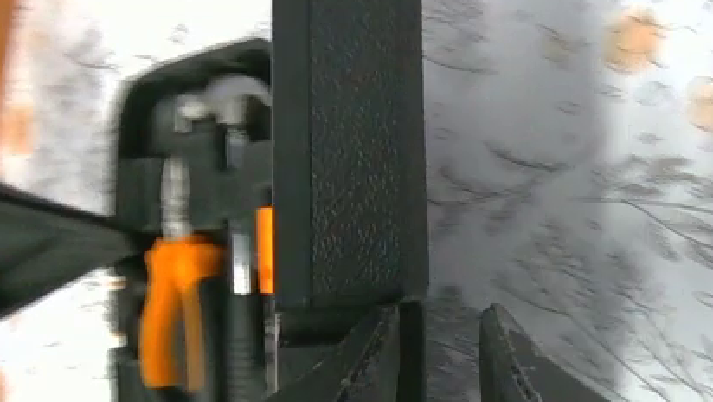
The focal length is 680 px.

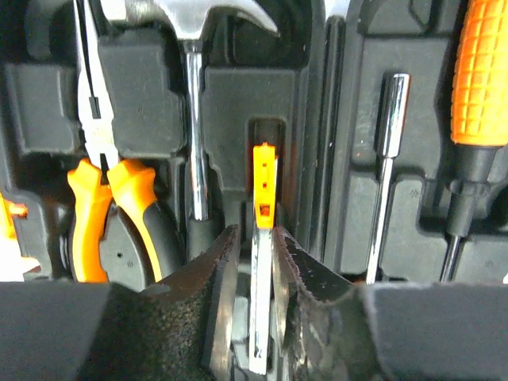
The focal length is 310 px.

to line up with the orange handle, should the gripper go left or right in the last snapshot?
right
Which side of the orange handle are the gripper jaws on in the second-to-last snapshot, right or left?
right
